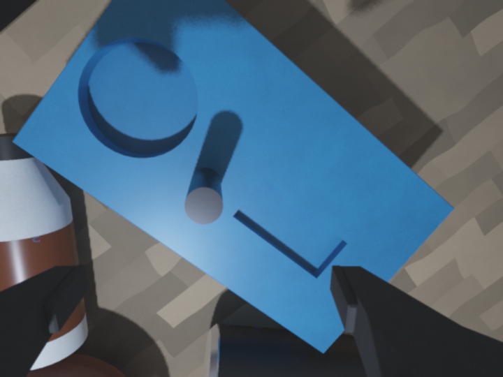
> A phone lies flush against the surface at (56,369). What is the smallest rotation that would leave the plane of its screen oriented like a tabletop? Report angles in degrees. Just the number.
83
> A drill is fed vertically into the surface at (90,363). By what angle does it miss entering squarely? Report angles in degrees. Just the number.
69
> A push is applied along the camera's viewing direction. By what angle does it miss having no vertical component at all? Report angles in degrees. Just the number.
76
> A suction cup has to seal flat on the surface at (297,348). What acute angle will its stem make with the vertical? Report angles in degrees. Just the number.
77
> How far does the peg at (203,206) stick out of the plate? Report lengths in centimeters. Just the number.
4
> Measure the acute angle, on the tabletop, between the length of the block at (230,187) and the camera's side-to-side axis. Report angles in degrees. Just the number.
39
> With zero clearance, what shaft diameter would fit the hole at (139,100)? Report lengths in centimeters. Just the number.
5
